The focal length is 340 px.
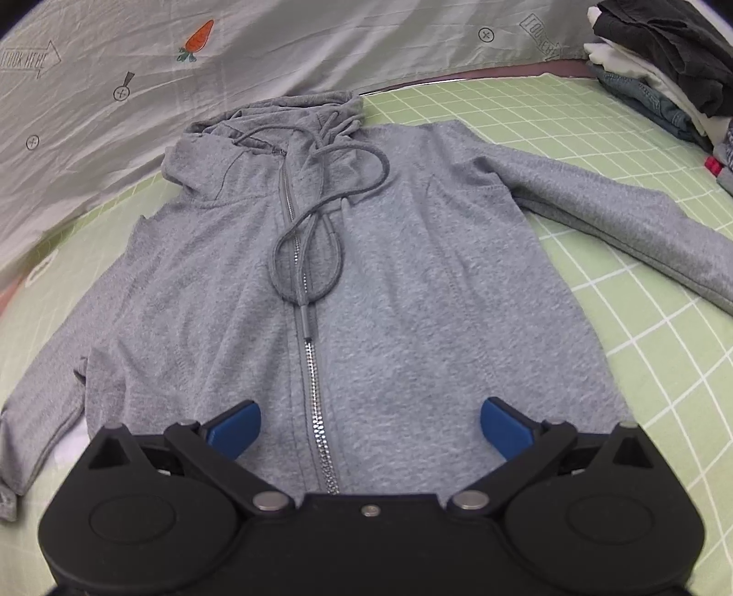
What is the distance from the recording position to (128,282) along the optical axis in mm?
249

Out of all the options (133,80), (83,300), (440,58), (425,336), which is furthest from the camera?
(440,58)

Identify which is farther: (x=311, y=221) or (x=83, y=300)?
(x=83, y=300)

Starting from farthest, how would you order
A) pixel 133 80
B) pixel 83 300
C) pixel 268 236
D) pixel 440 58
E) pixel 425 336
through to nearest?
1. pixel 440 58
2. pixel 133 80
3. pixel 83 300
4. pixel 268 236
5. pixel 425 336

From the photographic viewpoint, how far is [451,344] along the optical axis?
16.3 centimetres

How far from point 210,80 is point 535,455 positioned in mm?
567

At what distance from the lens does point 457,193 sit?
0.744ft

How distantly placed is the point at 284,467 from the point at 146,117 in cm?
54.2

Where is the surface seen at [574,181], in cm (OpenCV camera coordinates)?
(17.6, -12.1, 24.7)

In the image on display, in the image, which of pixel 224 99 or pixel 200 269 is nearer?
pixel 200 269

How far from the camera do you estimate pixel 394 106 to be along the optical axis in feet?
1.293

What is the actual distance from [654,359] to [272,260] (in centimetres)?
24.2

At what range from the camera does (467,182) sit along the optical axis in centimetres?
22.9

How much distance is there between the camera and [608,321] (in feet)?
0.559

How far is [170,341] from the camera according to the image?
193 millimetres

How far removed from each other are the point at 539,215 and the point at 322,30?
422mm

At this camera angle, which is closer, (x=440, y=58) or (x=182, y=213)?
(x=182, y=213)

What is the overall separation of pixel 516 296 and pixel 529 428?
0.102m

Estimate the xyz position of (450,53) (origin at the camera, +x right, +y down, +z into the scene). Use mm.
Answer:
(122, -426, 418)

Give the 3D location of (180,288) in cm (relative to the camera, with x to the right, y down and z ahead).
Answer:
(-14.5, -2.3, 22.6)

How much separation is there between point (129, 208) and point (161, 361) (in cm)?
33.0

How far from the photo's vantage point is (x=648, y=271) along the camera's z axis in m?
0.185

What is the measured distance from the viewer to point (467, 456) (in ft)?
0.426
